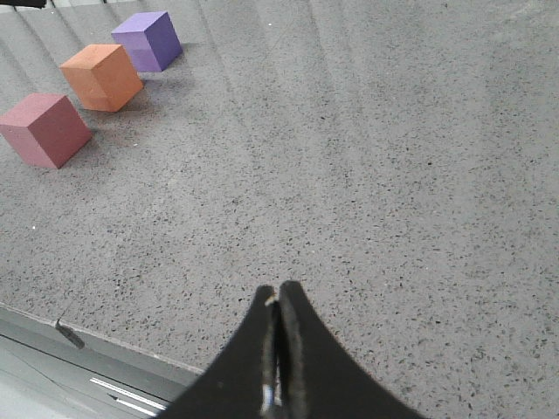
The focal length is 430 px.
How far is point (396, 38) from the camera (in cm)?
52.1
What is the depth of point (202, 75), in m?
0.572
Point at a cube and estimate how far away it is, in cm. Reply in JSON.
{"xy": [44, 127], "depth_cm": 46.4}
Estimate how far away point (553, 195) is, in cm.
30.9
